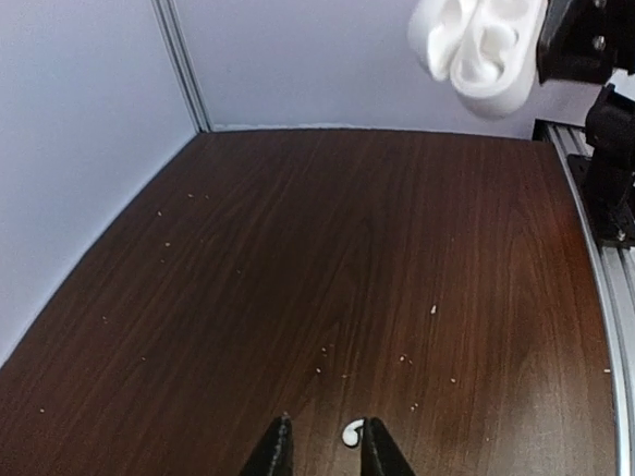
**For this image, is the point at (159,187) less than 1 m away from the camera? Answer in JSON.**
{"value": true}

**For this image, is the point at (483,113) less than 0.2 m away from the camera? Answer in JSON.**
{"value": true}

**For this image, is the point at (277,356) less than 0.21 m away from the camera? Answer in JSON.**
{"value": false}

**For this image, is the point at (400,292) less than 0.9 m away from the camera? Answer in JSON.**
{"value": true}

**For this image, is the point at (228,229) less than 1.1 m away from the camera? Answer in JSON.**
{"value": true}

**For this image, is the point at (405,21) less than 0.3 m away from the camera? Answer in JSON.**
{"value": false}

